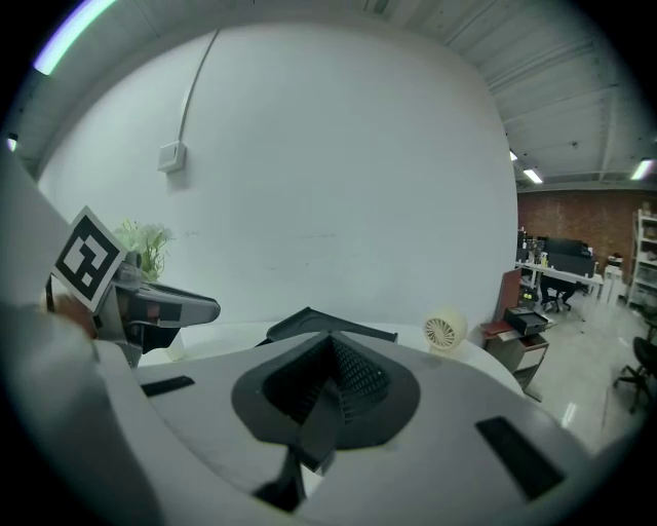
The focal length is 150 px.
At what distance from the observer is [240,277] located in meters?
0.456

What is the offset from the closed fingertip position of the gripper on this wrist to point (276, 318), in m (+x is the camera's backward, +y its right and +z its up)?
(-0.388, -0.180, -0.154)

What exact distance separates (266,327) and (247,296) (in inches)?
4.62

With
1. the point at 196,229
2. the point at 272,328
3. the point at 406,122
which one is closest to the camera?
the point at 272,328

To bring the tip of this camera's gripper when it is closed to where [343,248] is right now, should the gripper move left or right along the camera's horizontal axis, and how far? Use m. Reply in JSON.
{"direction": "right", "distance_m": 0.046}

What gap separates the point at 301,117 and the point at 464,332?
705mm

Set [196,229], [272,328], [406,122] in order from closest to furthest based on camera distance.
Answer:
[272,328] → [196,229] → [406,122]

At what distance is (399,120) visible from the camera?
1.556 feet

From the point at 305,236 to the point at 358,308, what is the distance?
1.038 ft

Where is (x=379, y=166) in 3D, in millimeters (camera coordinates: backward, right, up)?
(-489, 168, 321)

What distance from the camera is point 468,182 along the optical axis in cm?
58.2

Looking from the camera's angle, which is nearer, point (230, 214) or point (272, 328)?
point (272, 328)

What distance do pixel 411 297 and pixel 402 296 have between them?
4.4 cm

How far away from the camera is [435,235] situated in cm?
57.4

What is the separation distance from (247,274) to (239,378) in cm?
46.8

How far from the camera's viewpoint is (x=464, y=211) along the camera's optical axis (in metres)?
0.596

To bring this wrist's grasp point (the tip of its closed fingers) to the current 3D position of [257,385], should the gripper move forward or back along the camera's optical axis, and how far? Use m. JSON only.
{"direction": "back", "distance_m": 0.058}

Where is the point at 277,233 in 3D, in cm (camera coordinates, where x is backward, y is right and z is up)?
(-46.1, -16.5, 7.6)

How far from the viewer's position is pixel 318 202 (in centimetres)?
47.1

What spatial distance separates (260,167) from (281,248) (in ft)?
0.862

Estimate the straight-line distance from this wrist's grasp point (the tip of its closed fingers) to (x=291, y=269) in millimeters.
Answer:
396

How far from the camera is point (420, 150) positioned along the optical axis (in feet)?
1.669

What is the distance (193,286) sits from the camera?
1.397 feet

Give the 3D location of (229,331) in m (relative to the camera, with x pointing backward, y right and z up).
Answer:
(-0.429, -0.333, -0.239)

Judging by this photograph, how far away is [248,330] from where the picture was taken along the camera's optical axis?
0.440 metres

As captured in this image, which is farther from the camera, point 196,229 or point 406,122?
point 406,122
